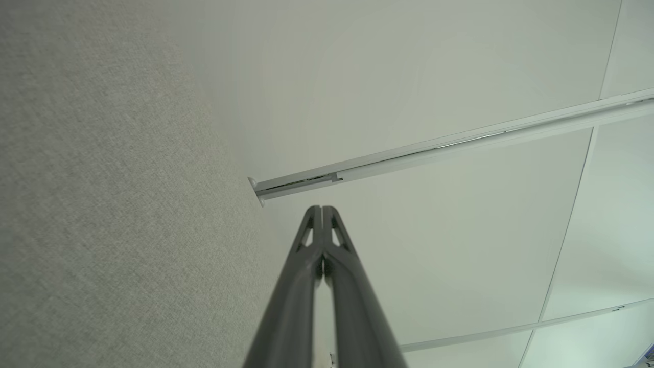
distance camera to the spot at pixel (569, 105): 27.0 inches
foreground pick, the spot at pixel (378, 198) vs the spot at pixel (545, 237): the spot at pixel (378, 198)
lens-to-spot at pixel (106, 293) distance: 6.2 inches
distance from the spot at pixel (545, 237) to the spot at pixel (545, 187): 9.5 inches
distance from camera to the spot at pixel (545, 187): 32.1 inches
